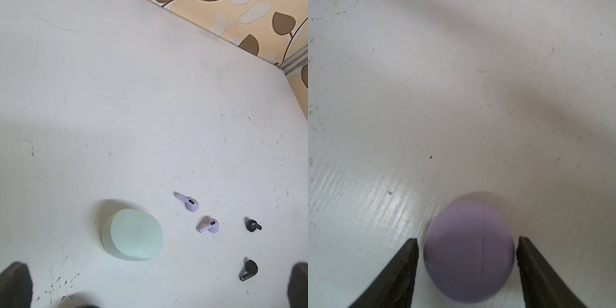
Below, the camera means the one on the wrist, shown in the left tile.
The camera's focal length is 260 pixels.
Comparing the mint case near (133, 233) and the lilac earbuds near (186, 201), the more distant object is the lilac earbuds.
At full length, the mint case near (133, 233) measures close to 6.1 cm.
